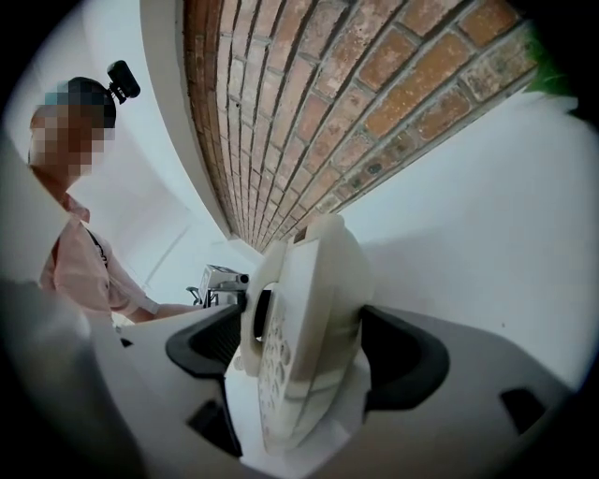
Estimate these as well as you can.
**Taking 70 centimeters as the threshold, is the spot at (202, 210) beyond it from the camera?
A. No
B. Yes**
B. Yes

